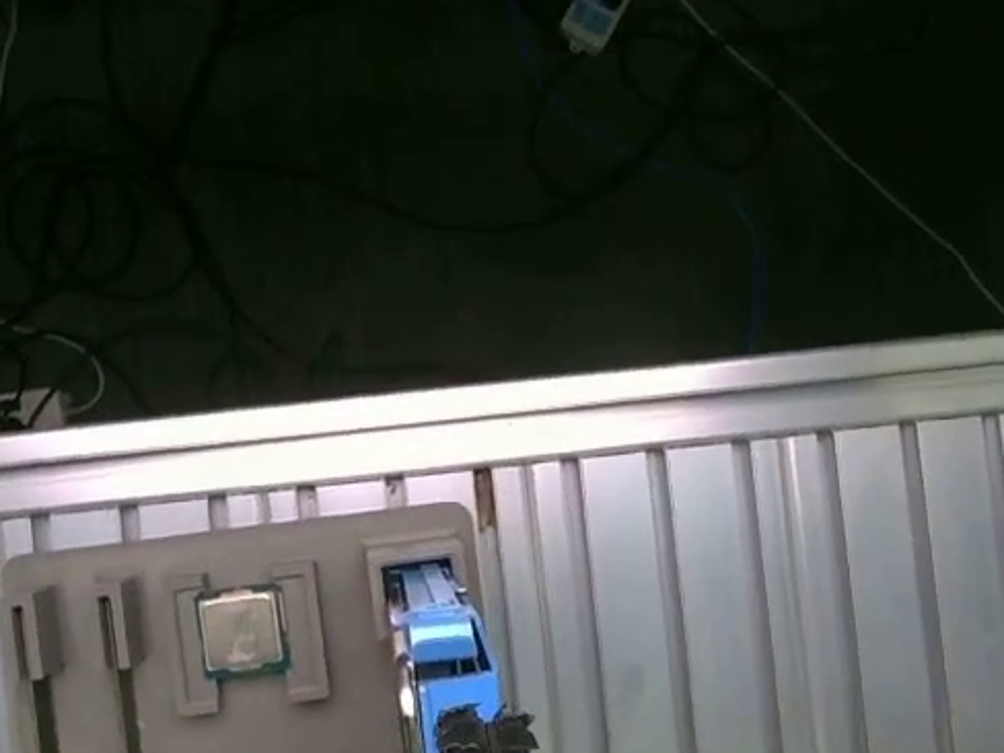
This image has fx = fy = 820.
need width of the processor chip @ (243, 634) -> 35 mm
